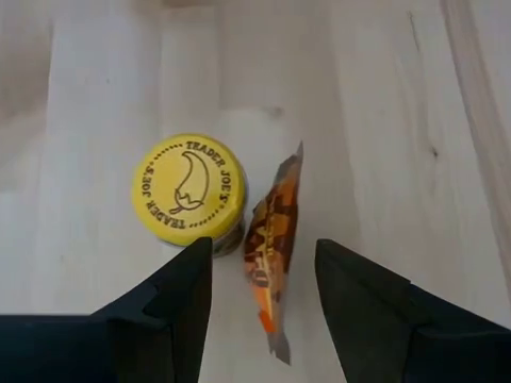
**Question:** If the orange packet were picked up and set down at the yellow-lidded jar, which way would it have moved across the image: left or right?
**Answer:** left

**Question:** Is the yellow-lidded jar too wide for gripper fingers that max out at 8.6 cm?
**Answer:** No.

